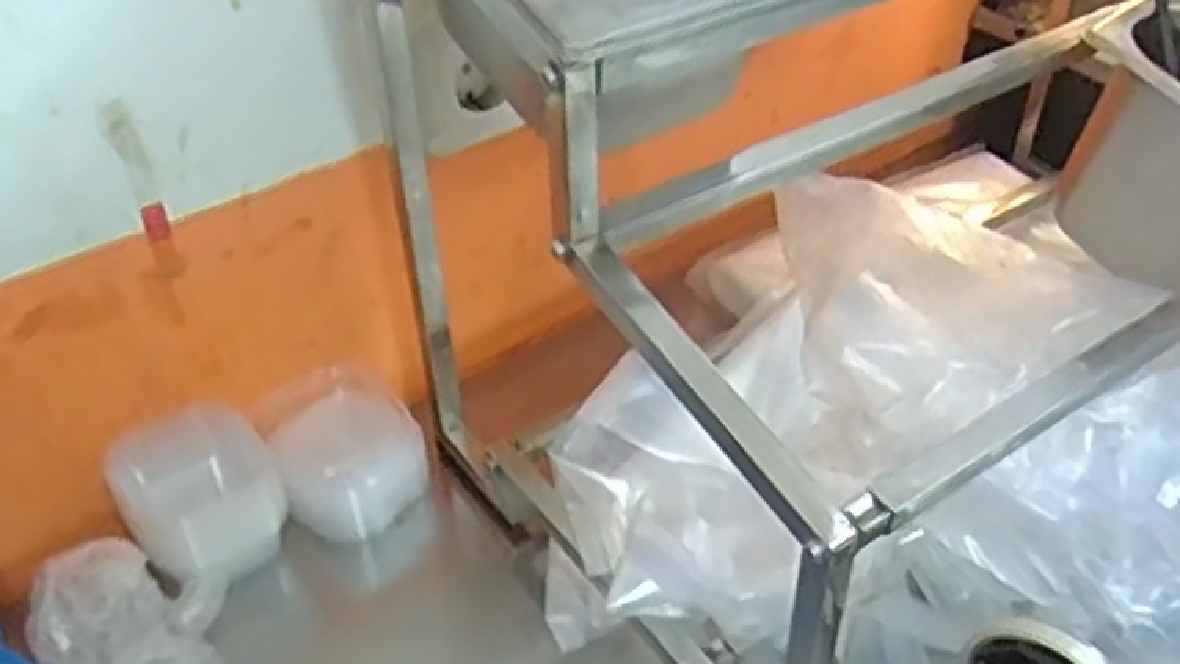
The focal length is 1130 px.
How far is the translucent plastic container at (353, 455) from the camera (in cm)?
71.0
